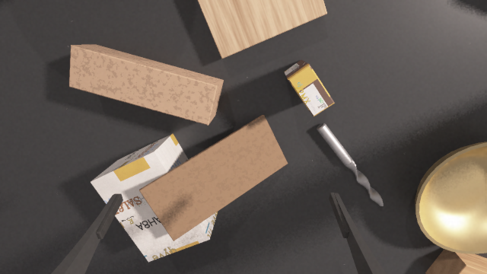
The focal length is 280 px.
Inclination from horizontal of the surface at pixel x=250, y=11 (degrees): 0
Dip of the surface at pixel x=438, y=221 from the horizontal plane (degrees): 44
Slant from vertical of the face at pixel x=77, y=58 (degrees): 90
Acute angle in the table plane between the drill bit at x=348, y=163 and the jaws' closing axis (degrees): 51
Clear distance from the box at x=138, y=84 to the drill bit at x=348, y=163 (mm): 94
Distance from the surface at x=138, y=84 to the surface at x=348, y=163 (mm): 198
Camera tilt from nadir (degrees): 20
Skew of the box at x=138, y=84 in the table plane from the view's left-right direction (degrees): 15
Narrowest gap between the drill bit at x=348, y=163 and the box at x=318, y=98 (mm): 25
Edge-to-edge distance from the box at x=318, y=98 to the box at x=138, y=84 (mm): 54
